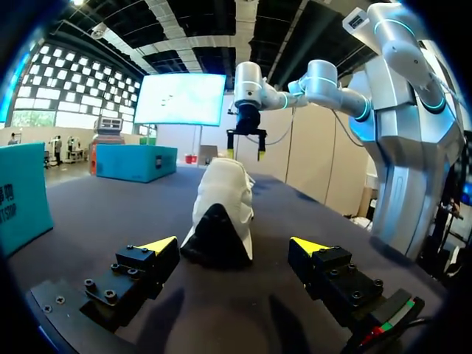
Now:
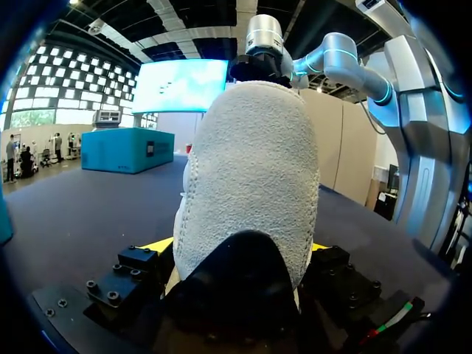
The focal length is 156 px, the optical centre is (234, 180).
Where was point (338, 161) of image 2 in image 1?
[330, 170]
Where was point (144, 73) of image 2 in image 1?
[147, 84]
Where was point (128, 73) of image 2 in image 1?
[128, 79]
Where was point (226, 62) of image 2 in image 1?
[224, 77]
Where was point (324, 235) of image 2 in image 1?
[286, 228]
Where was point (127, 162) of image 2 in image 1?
[141, 173]
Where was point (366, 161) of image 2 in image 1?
[359, 169]
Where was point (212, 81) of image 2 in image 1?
[210, 96]
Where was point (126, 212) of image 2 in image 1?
[152, 211]
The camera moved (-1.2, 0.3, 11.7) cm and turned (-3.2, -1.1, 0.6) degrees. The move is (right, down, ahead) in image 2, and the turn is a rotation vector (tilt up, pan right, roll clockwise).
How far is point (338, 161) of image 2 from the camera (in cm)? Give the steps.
Same point in image 1: (330, 170)
Lens distortion: too large to triangulate
Depth by eye ≈ 208.3 cm
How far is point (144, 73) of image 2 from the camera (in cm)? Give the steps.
Same point in image 1: (147, 84)
Lens distortion: too large to triangulate
Depth by eye ≈ 123.5 cm
